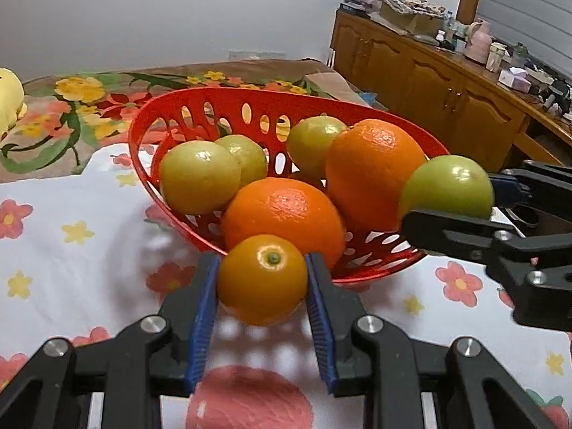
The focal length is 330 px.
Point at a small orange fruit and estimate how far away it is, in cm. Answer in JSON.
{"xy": [263, 280], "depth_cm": 10.0}
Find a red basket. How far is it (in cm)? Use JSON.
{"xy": [192, 104], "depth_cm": 29.3}
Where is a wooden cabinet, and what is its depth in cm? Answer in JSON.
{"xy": [429, 82], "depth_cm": 153.6}
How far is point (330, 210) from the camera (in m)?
0.23
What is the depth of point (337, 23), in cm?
219.6
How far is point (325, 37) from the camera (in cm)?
230.1
